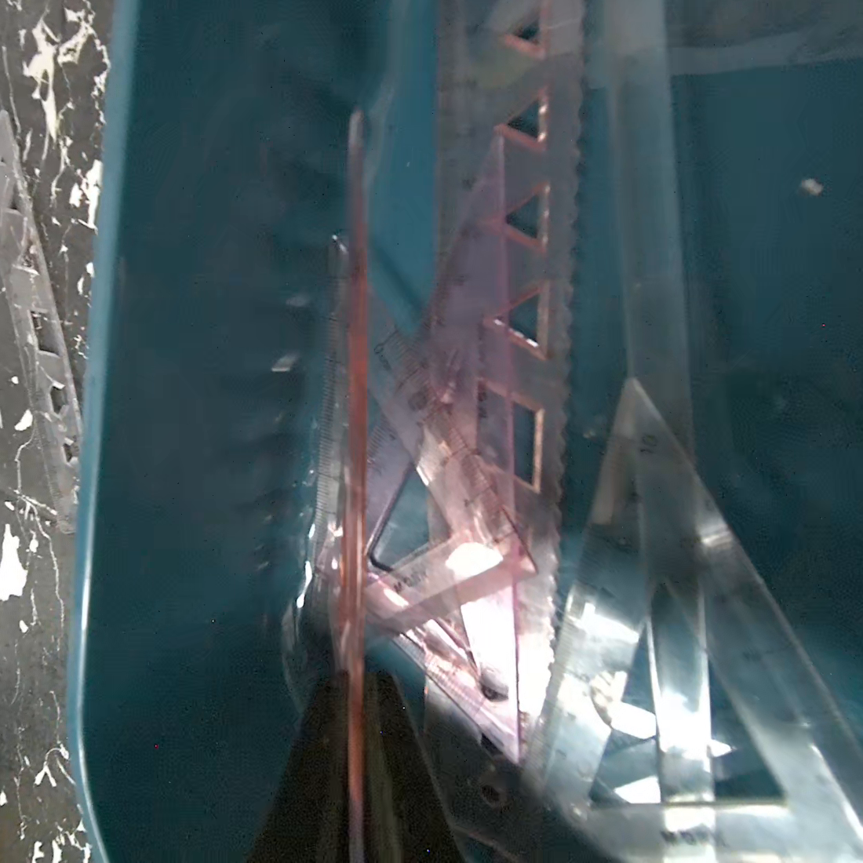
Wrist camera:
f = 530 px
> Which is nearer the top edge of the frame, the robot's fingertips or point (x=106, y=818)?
The robot's fingertips.
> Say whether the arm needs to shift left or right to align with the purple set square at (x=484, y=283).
right
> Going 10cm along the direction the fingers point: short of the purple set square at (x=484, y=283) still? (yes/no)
No.
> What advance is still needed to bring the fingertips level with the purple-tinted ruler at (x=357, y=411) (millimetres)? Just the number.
62
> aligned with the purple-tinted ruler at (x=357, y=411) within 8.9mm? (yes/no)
No.
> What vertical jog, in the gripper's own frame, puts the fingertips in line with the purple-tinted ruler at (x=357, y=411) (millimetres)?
22 up
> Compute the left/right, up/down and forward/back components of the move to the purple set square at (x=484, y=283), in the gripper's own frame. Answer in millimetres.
28 right, 56 up, 57 forward
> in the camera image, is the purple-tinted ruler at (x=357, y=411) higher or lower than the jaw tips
Higher.
